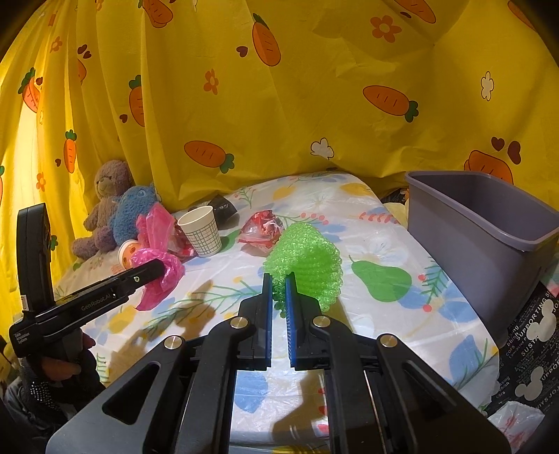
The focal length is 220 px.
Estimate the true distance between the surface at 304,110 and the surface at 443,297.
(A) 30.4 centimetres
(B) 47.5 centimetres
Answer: B
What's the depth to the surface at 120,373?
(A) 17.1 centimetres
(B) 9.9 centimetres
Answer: A
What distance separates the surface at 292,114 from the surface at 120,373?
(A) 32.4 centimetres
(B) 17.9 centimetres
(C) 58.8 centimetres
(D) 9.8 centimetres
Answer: C
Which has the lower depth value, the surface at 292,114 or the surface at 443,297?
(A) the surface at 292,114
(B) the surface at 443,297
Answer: B
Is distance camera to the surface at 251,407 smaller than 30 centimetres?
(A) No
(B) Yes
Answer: B
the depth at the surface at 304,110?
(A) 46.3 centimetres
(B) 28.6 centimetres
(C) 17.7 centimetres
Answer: A
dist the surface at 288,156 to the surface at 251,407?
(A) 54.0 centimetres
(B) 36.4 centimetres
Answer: A
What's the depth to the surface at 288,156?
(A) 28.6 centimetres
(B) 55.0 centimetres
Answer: B
